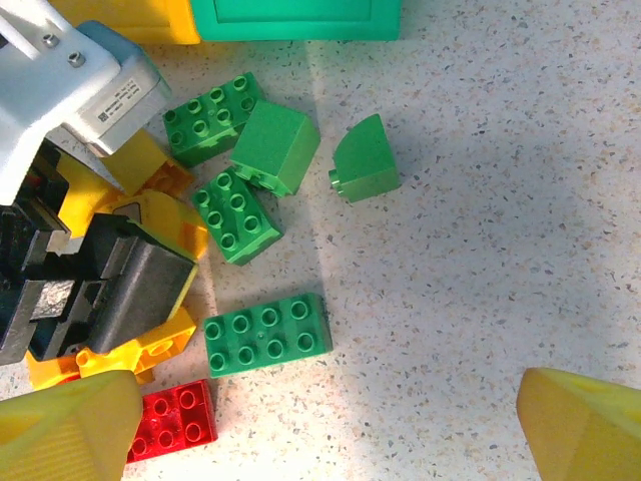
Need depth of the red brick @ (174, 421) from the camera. 8.1 inches
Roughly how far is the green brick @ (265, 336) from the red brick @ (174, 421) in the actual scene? 2.7 inches
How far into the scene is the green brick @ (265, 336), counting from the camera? 7.9 inches
